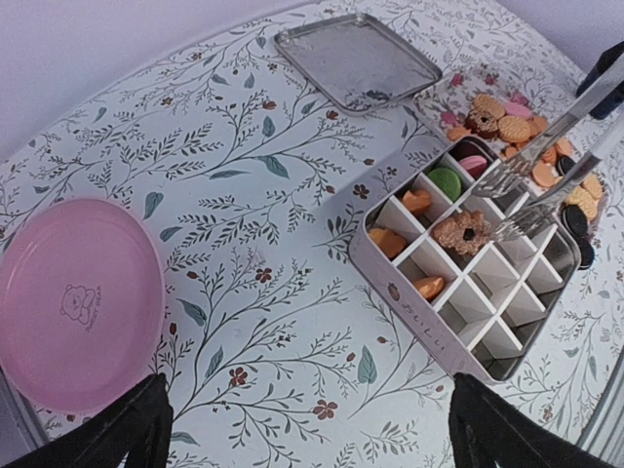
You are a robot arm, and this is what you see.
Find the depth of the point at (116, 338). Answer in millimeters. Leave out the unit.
245
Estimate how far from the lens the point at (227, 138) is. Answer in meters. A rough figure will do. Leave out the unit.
0.34
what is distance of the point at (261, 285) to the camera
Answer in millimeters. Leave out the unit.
282
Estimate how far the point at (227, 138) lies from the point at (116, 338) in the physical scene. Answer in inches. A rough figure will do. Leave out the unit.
9
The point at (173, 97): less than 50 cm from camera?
Yes.
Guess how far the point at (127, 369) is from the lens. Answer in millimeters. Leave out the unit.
234
